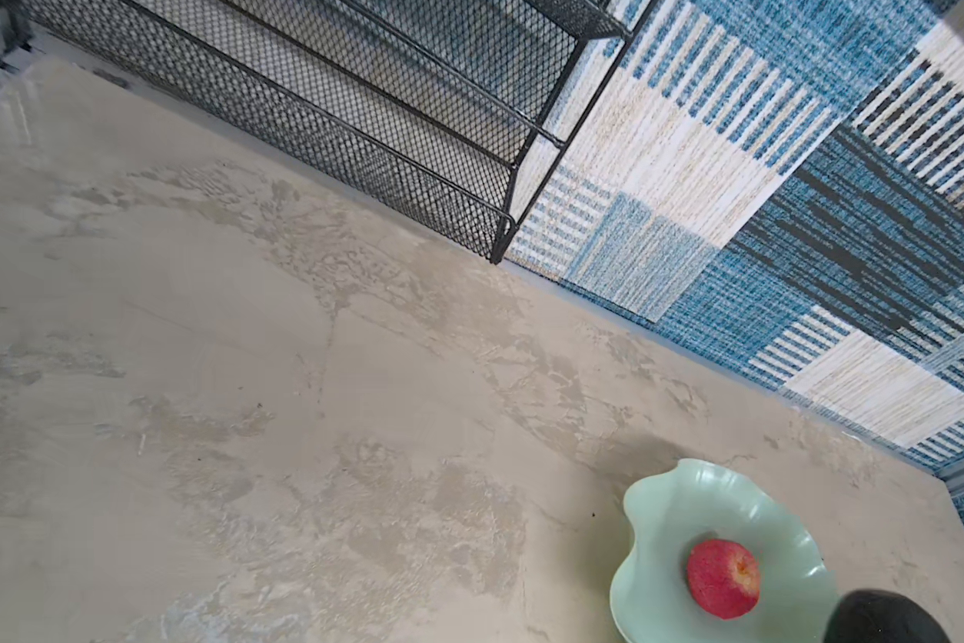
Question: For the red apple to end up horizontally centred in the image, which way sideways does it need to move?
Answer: Left.

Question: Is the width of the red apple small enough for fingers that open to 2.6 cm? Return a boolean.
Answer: False

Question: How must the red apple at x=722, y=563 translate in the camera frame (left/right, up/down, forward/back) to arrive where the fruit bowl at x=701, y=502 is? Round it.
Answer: Left by 1 cm / up by 4 cm / forward by 3 cm.

